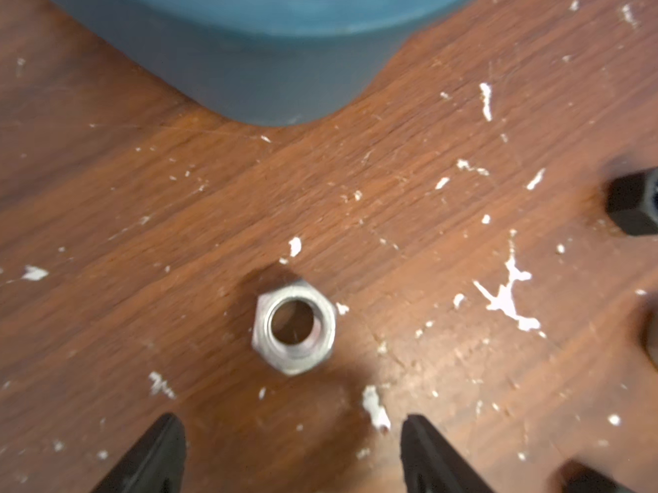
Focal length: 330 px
Can I get the width of the silver nut at (292, 360)?
24 mm
What's the depth to the black nut at (652, 197)?
A. 112 mm B. 78 mm
A. 112 mm
How far does the silver nut at (292, 360) lie from the point of view of this shot?
A. 62 mm B. 239 mm C. 97 mm D. 153 mm
C. 97 mm
